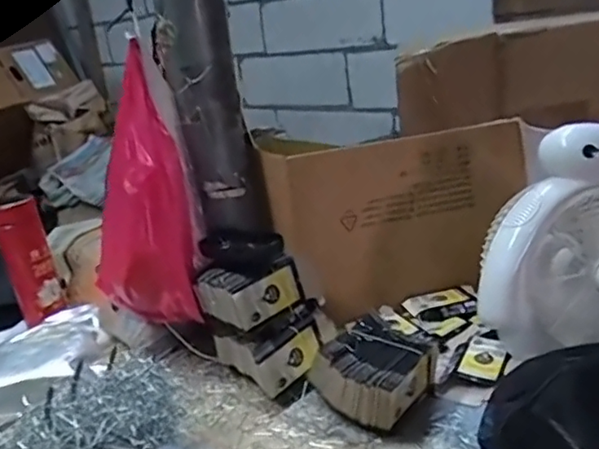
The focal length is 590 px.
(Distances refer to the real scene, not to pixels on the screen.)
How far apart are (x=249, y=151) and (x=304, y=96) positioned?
166.9 cm

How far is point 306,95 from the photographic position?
7.849ft

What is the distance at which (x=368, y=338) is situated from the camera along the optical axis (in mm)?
661

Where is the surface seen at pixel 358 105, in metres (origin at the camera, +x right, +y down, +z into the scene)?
(0.227, -0.453, 2.260)

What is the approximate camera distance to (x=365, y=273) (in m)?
0.90

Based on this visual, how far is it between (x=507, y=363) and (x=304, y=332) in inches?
9.18

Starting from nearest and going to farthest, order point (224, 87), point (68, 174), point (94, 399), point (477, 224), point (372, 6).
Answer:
point (94, 399) < point (224, 87) < point (477, 224) < point (372, 6) < point (68, 174)

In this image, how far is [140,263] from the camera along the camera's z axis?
732 mm

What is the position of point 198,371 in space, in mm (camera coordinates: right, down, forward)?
(-132, 194, 775)

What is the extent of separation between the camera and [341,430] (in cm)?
61.9

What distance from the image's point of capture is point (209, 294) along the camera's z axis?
70.1 cm

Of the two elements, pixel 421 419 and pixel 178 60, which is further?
pixel 178 60

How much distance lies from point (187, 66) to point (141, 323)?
1.154 feet

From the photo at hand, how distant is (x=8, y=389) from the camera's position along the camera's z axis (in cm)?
70.0

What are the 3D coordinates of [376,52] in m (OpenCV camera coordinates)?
(0.264, -0.591, 2.044)

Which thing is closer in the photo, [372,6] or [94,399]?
[94,399]

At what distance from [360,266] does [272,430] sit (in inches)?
12.46

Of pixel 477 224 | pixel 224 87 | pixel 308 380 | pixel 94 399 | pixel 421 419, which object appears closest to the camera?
pixel 94 399

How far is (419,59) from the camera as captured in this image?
1108mm

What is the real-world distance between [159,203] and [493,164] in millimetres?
474

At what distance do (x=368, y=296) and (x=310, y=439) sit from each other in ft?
1.05

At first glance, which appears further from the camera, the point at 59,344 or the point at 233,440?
the point at 59,344

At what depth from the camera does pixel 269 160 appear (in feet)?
2.55
